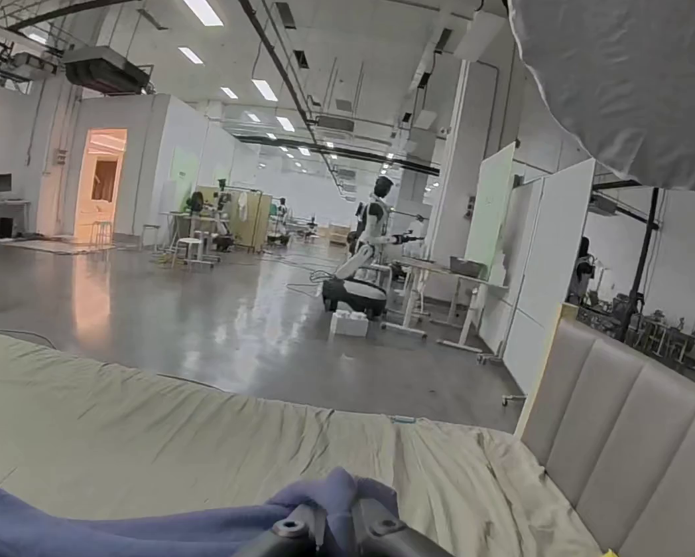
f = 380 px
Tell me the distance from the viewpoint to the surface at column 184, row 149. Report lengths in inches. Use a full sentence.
The z-distance from the camera to the surface at column 184, row 149 is 263 in.
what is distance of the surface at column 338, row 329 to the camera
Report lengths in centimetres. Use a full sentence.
The distance from the camera to the surface at column 338, row 329 is 331 cm.
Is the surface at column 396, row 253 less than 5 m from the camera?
yes
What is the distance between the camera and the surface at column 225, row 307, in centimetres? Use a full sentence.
Relative to the camera, the surface at column 225, row 307 sits at a depth of 363 cm.
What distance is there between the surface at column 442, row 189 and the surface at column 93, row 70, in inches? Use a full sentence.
Going straight from the surface at column 442, row 189 to the surface at column 93, row 70 covers 244 in.
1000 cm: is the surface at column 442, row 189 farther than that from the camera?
no
